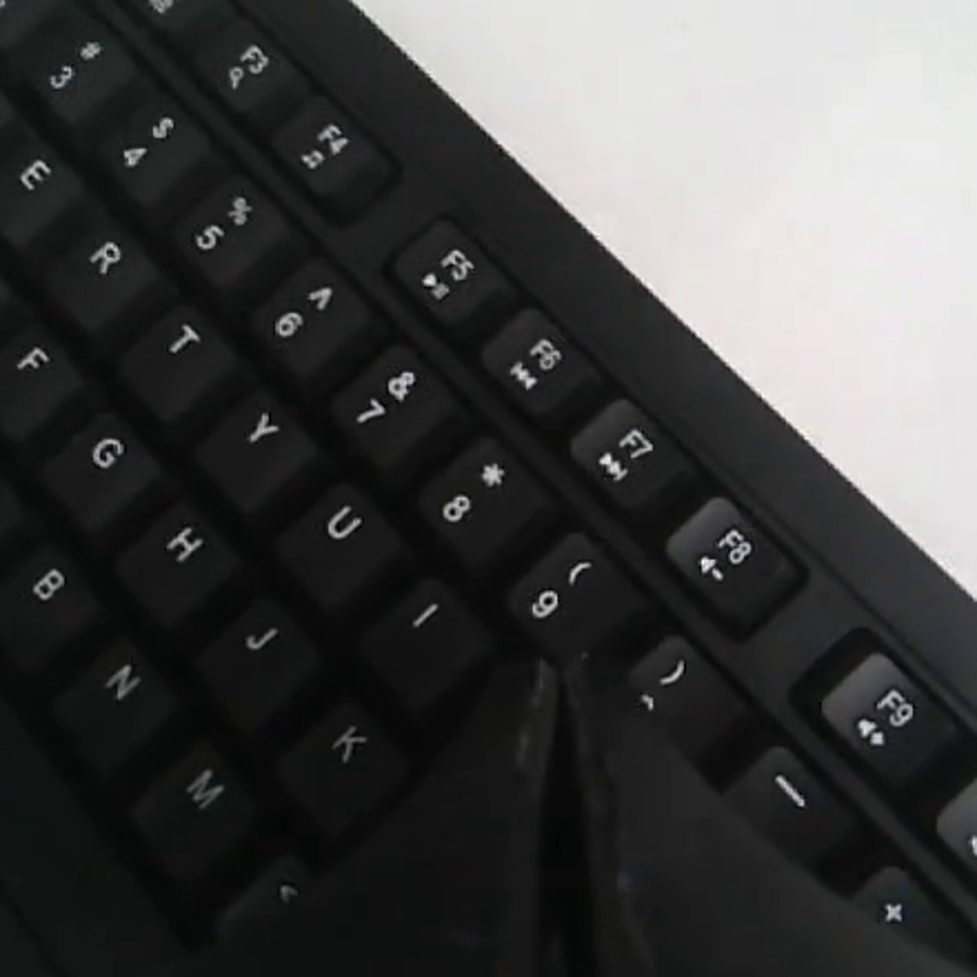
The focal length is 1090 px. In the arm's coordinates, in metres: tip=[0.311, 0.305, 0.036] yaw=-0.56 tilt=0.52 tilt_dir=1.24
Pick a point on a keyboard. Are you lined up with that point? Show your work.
Keyboard: pixel (258, 416)
Spot straight below the gripper: (576, 775)
Error right in the image ≈ -0.046 m
Error up in the image ≈ 0.049 m
Image right, in the arm's axes = (cos(yaw), sin(yaw)) = (cos(-0.56), sin(-0.56)) = (0.847, -0.531)
Image up, in the arm's axes = (-sin(yaw), cos(yaw)) = (0.531, 0.847)
Move = error right × image right + error up × image up = -0.046 × (0.847, -0.531) + 0.049 × (0.531, 0.847) = (-0.013, 0.066) m
New position = tip + move = (0.311, 0.305) + (-0.013, 0.066) = (0.298, 0.371) m
Length of the move = √((-0.013)² + 0.066²) = 0.067 m
Lined up (within 0.02 m)? 0.067 ≥ 0.02, so no
